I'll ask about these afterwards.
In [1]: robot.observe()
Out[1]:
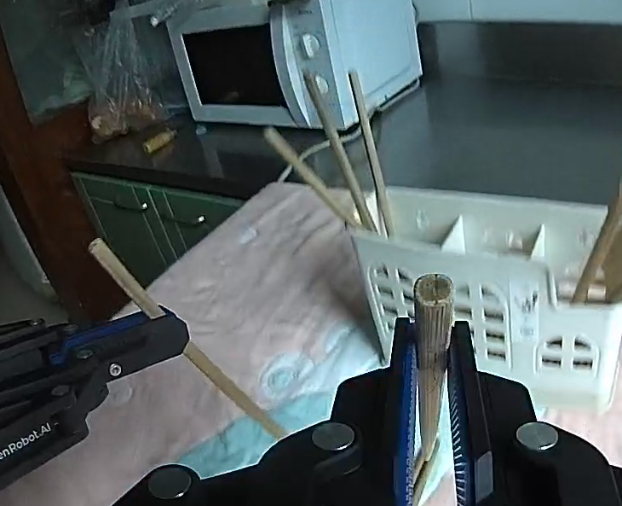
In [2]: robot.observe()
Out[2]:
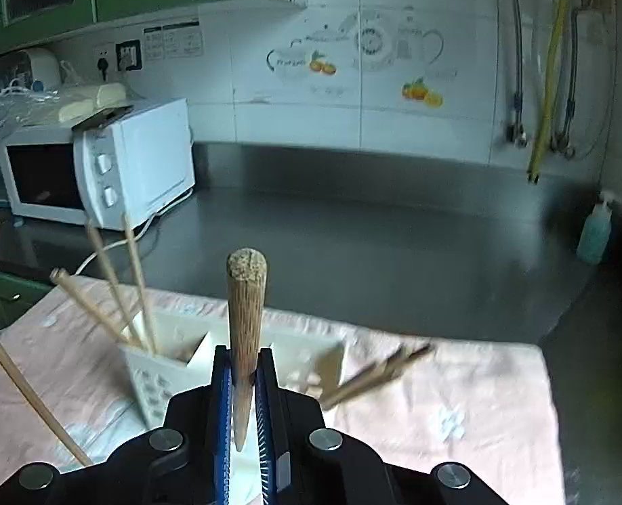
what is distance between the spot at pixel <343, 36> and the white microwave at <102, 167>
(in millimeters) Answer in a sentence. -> As the crow flies, the spot at pixel <343, 36> to the white microwave at <102, 167> is 628 mm.
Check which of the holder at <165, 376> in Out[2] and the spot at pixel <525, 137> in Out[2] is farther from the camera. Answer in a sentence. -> When the holder at <165, 376> in Out[2] and the spot at pixel <525, 137> in Out[2] are compared by camera distance, the farther is the spot at pixel <525, 137> in Out[2].
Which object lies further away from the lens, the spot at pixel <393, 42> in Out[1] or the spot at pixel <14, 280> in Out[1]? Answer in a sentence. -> Measured from the camera, the farther of the spot at pixel <393, 42> in Out[1] and the spot at pixel <14, 280> in Out[1] is the spot at pixel <14, 280> in Out[1].
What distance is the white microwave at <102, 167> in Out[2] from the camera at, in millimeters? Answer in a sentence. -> The white microwave at <102, 167> in Out[2] is at a depth of 772 mm.
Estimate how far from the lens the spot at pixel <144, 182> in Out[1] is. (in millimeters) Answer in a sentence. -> The camera is separated from the spot at pixel <144, 182> in Out[1] by 1078 mm.
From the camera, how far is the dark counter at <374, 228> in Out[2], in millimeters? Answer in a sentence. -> The distance from the camera to the dark counter at <374, 228> in Out[2] is 906 mm.
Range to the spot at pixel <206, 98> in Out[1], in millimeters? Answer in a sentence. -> Measured from the camera, the spot at pixel <206, 98> in Out[1] is 1095 mm away.
